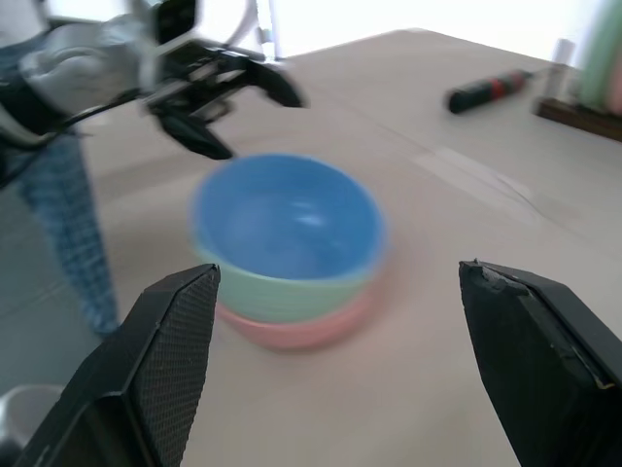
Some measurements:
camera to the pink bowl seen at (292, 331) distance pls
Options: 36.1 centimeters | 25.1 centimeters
25.1 centimeters
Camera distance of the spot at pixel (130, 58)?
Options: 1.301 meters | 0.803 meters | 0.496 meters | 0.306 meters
0.306 meters
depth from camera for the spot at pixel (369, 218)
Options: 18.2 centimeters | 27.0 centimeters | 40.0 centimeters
27.0 centimeters
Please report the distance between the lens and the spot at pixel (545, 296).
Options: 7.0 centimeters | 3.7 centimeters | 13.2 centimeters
7.0 centimeters
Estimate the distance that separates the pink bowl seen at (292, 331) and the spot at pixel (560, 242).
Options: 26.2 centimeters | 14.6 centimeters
26.2 centimeters
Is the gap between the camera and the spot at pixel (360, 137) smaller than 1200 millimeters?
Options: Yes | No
Yes
